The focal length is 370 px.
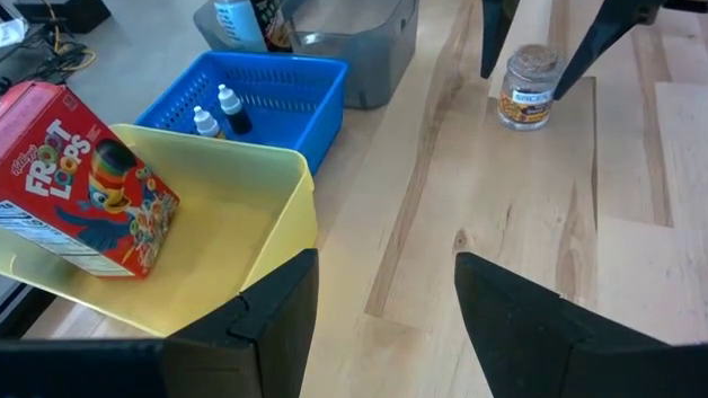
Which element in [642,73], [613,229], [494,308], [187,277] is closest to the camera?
[494,308]

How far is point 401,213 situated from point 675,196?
0.610 feet

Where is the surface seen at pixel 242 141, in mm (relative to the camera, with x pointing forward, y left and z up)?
(348, 106, 55)

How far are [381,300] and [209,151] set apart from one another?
0.158 meters

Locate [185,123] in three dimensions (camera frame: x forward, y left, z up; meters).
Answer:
(0.329, 0.152, 0.068)

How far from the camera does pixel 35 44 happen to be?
2.530 meters

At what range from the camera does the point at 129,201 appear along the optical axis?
0.254m

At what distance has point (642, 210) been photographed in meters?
0.243

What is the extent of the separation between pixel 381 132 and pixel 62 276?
0.276 meters

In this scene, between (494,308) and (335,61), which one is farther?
(335,61)

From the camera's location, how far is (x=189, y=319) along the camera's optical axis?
24.6cm

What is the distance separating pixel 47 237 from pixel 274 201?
14.1cm

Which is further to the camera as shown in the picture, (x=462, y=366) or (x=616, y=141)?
(x=616, y=141)

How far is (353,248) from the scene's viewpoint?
0.857 feet

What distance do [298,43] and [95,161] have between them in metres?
0.198

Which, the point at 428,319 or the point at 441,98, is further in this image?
the point at 441,98

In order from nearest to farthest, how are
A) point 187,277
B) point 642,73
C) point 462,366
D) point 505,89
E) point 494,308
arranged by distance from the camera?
point 494,308 → point 462,366 → point 187,277 → point 505,89 → point 642,73

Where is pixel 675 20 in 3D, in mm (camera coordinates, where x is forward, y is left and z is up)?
(358, -318, 176)

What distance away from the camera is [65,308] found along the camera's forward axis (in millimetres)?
267

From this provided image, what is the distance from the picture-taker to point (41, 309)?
26.6 centimetres

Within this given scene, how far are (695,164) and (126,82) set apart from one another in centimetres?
251.8

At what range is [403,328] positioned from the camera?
0.222m

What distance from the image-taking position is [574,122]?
30.0 centimetres
